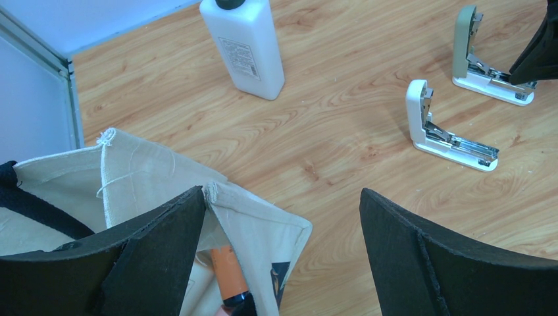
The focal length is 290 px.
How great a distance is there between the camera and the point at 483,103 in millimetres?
409

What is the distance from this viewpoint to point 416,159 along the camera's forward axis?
1.288ft

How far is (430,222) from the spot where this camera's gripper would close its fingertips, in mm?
72

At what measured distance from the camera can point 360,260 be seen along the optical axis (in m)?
0.356

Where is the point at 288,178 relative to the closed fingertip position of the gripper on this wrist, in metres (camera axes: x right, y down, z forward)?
(0.007, 0.007, 0.258)

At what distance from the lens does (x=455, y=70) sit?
16.13 inches

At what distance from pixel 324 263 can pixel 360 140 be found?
17.9 centimetres

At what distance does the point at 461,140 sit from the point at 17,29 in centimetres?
74.0

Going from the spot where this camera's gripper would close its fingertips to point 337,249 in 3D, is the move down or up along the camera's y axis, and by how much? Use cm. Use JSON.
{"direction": "down", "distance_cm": 9.7}

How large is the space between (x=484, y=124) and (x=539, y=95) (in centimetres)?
9.2

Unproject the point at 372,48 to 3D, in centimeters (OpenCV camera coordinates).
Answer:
(14.5, -18.6, 46.9)

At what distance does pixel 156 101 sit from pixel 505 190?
1.763 feet

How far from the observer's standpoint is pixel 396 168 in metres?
0.392

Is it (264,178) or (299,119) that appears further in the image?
(299,119)

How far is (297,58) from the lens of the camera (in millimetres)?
481

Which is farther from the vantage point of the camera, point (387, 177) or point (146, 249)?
point (387, 177)

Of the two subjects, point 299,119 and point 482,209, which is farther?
point 299,119

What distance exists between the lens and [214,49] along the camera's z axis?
512 millimetres

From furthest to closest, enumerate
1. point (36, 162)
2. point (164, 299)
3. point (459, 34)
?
point (459, 34)
point (36, 162)
point (164, 299)

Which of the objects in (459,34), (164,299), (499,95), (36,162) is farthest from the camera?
(499,95)

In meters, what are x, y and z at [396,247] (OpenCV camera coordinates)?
(0.041, 0.031, 0.102)

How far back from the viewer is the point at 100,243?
0.076 m

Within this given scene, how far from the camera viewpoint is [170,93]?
489 mm

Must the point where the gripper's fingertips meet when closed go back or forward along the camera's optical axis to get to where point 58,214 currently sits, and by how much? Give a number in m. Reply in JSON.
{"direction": "forward", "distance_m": 0.038}

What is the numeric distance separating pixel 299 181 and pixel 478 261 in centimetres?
34.3

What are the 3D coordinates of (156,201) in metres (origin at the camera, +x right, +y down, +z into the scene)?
(-0.072, 0.023, 0.161)

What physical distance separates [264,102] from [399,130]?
209 mm
